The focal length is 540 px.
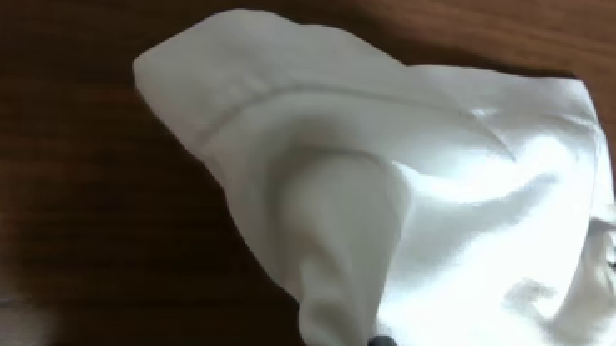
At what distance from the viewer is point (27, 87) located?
13.5cm

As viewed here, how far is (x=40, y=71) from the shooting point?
0.447 ft

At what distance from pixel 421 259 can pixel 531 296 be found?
47 mm

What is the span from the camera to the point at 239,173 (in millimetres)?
138

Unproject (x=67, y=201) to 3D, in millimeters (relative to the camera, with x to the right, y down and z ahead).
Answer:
(-59, 7, 139)

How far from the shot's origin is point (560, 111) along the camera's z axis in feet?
0.571

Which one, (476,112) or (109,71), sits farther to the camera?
(476,112)

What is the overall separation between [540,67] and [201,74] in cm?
11.5

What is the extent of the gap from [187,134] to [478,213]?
0.086m

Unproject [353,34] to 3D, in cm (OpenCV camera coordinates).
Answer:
(1.4, -4.1, 15.9)

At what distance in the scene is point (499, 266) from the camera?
163 mm

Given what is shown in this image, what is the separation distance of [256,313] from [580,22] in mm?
148

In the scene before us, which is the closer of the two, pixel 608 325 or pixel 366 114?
pixel 366 114

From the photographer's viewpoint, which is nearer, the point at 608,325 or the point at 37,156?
the point at 37,156

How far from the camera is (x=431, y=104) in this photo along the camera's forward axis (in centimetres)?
15.6

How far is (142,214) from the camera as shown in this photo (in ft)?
0.475

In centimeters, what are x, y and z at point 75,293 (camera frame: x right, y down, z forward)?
(-5.8, 3.0, 14.1)

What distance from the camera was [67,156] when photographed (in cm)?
13.9

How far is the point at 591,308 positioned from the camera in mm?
177

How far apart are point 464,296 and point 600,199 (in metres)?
0.067

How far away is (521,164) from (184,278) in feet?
0.344
